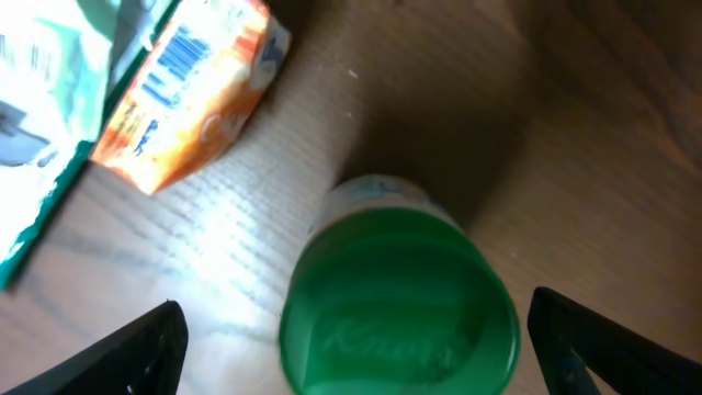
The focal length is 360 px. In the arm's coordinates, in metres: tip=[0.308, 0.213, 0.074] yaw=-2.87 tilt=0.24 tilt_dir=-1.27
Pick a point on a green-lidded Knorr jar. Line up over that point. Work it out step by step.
Green-lidded Knorr jar: pixel (400, 313)
Where the gripper would land: (347, 326)
Error right in the picture ≈ 0.014 m
Error up in the picture ≈ 0.004 m
Picture right, in the arm's axes = (cos(yaw), sin(yaw)) = (cos(-2.87), sin(-2.87)) = (-0.963, -0.268)
Picture up, in the arm's axes = (-sin(yaw), cos(yaw)) = (0.268, -0.963)
Move = error right · picture right + error up · picture up = 0.014 · (-0.963, -0.268) + 0.004 · (0.268, -0.963) = (-0.012, -0.008) m
Target = tip + move = (0.308, 0.213) + (-0.012, -0.008) = (0.296, 0.205) m
Distance to move = √((-0.012)² + (-0.008)²) = 0.014 m
Lined up before moving (within 0.02 m)? 0.014 < 0.02, so yes
